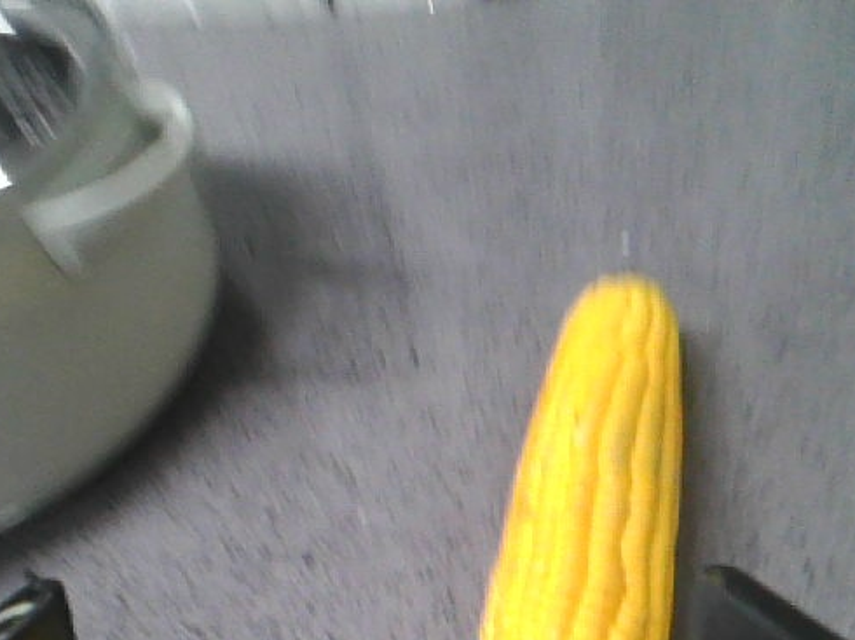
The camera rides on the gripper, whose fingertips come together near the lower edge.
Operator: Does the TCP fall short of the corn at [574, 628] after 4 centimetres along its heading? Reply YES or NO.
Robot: YES
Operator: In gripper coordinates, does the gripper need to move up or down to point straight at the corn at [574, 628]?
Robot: Move down.
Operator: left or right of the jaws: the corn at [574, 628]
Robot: Right, no doubt.
